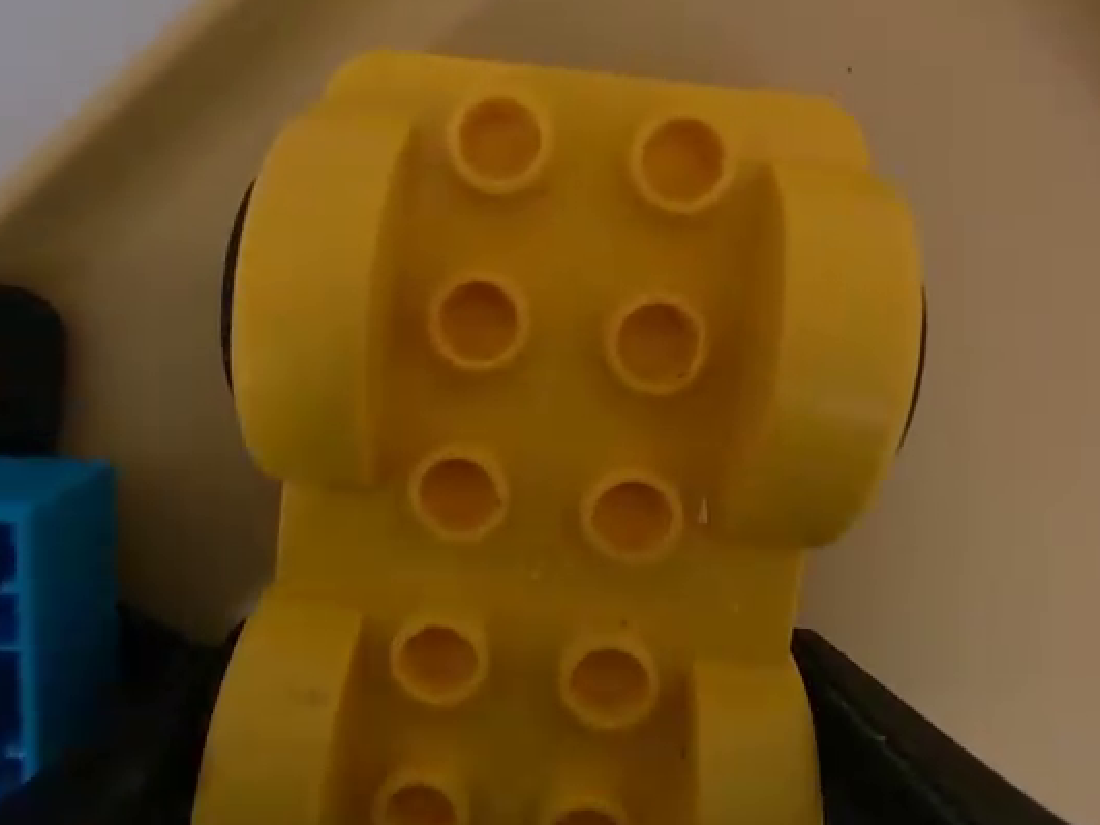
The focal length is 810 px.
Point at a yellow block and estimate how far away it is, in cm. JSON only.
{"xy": [546, 426], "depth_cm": 7.2}
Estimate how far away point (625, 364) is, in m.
0.07
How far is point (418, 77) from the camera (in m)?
0.07
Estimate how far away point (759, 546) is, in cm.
7.1
